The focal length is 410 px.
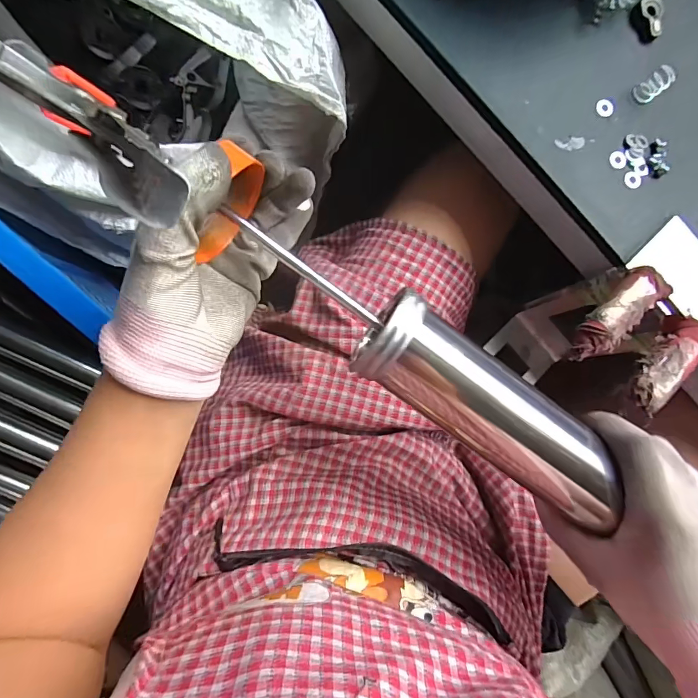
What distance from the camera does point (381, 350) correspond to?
0.212 m

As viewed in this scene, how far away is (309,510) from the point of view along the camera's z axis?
29.5 cm

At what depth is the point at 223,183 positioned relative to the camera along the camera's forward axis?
183mm

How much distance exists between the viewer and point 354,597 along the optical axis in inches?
9.01

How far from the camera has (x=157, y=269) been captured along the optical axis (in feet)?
0.615

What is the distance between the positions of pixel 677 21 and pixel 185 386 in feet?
1.469

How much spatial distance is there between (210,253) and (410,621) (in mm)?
233

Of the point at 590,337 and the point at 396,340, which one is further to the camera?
the point at 590,337

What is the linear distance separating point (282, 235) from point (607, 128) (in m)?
0.254

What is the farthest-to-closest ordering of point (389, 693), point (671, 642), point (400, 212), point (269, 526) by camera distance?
point (400, 212), point (269, 526), point (671, 642), point (389, 693)

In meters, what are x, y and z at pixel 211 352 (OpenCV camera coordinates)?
(-0.074, 0.002, 0.222)

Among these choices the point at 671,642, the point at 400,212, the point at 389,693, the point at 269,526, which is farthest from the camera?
the point at 400,212

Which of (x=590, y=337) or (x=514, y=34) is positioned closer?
(x=590, y=337)

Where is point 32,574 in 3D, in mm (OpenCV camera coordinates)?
(-170, 122, 221)

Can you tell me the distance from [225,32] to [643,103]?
31.0 cm

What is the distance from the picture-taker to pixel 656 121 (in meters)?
0.307

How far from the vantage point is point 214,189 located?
0.180 meters

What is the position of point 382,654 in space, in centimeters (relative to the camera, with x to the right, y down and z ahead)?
(1.5, 14.1, 18.9)

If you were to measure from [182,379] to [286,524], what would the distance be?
13.9 cm

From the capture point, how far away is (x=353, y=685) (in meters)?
0.164

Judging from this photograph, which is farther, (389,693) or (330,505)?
(330,505)

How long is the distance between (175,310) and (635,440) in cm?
24.8

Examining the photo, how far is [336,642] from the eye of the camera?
18.9 cm
